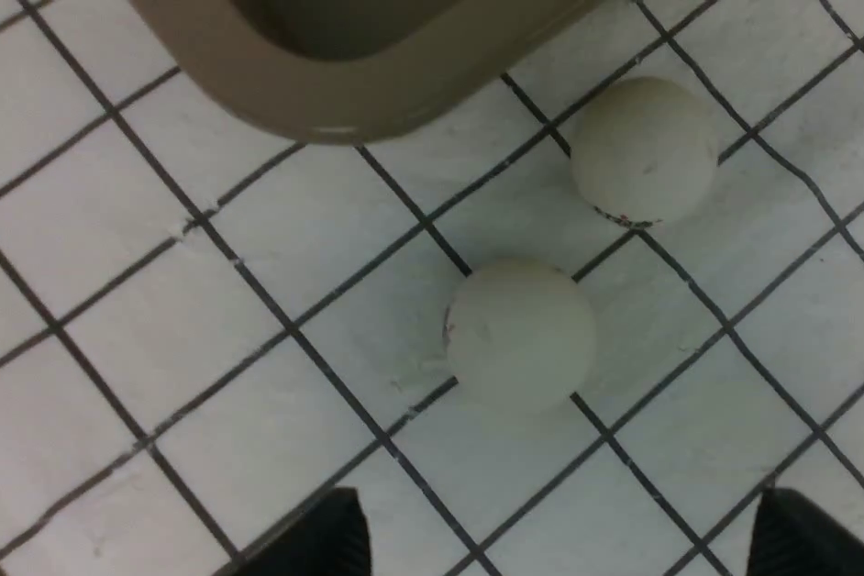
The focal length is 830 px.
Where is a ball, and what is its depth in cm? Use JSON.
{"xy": [522, 324], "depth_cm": 20.5}
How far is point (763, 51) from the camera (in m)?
0.261
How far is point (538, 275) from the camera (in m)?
0.209
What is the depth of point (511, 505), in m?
0.229
